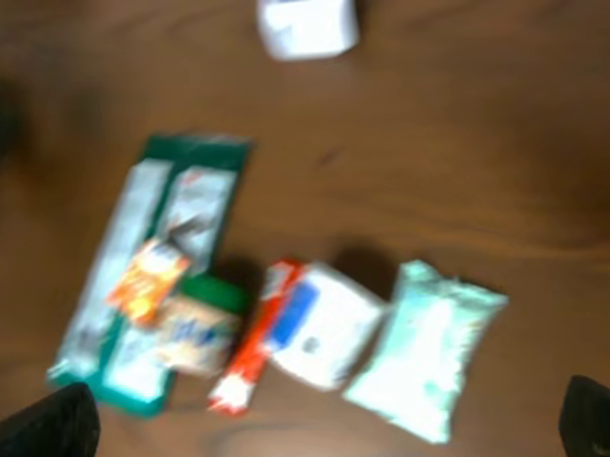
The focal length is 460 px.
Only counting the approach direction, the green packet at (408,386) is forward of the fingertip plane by 22.7 centimetres.
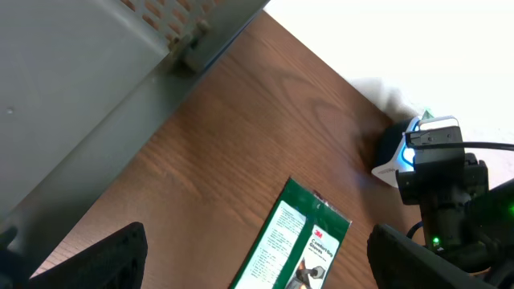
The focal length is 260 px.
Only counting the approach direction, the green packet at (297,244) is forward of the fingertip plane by 22.6 centimetres.
